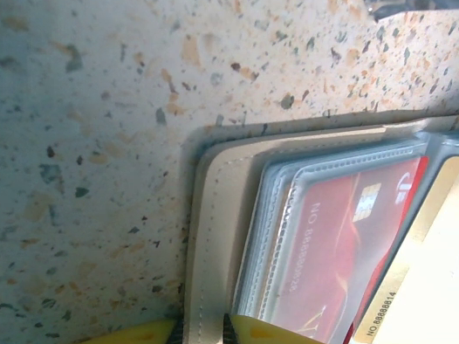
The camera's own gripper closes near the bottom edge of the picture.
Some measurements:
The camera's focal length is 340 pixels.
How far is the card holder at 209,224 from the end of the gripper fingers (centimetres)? 3.5
